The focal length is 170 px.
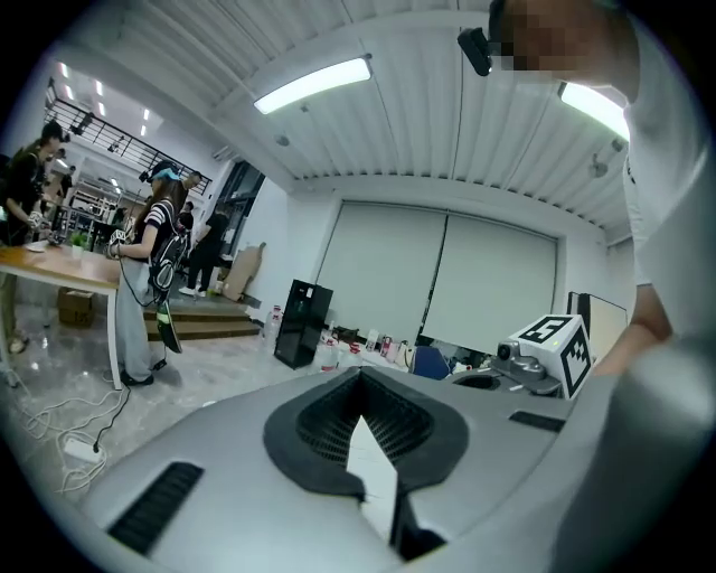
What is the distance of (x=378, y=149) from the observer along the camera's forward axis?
6.107 ft

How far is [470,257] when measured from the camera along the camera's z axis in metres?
2.104

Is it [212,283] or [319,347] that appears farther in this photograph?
[212,283]

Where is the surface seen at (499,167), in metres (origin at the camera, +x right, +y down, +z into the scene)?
(1.683, -1.405, 1.419)

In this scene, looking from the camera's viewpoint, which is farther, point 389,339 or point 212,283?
point 212,283

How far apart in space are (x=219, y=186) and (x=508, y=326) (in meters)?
9.293

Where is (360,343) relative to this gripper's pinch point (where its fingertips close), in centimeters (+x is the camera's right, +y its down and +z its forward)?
(2.9, 82.5, 236.0)

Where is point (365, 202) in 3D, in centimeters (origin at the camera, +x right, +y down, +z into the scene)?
(12.0, -143.4, 275.2)

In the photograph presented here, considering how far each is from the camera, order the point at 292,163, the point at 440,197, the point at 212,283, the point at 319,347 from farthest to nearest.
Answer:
the point at 212,283 > the point at 292,163 > the point at 440,197 > the point at 319,347

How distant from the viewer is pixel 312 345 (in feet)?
7.014

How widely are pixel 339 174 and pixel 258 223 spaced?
214.5 centimetres

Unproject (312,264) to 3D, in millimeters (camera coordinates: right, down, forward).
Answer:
(-747, -331, 2706)

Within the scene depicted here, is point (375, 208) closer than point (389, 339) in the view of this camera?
No

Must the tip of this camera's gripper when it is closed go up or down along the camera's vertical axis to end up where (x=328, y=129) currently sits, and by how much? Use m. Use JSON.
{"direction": "up", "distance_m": 2.012}

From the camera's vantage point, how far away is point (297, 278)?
9.104 ft

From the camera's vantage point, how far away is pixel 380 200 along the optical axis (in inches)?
102.52

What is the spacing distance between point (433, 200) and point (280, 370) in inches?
119.25

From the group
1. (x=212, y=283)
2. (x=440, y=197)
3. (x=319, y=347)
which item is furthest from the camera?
(x=212, y=283)

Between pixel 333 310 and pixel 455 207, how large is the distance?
2.420m

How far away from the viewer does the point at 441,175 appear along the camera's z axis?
197.9cm

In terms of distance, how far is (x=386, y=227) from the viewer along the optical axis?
2.570 metres

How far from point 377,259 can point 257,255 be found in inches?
95.33

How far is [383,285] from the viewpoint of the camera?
246.7 cm

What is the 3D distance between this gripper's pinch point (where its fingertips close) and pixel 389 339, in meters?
2.254

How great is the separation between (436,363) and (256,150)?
3828 millimetres

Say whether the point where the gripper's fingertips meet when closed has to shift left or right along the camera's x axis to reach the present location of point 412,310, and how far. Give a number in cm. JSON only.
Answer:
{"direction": "right", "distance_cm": 74.6}

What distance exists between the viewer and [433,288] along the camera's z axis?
2235mm
